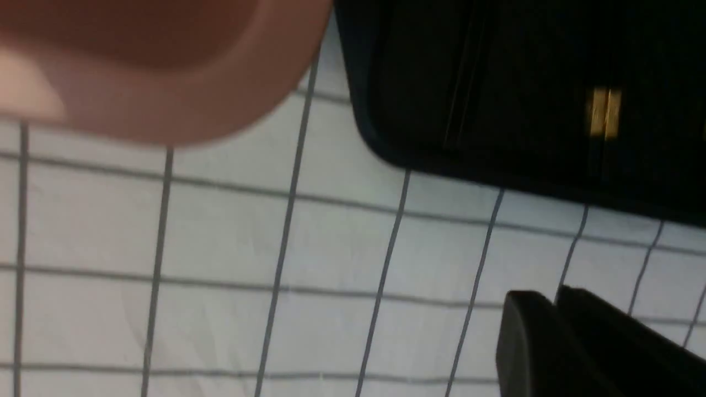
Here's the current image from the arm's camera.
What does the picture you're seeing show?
It shows part of a pink, rounded dish-like object and a black tray-like object on a white surface with a dark grid pattern.
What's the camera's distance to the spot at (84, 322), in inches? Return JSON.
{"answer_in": 8.1}
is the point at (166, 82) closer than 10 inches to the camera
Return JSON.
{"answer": true}
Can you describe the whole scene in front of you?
A white, slightly creased surface with dark grid lines fills most of the view. A pink object with a curved rim, like a bowl or plate, is cut off at the upper left, and a black tray-like object with a rounded corner and a small yellowish piece in it is at the upper right. A dark, blurry shape, probably part of your gripper, pokes in at the lower right.
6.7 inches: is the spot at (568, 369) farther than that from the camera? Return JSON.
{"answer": false}
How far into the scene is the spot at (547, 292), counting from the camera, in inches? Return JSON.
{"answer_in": 10.5}
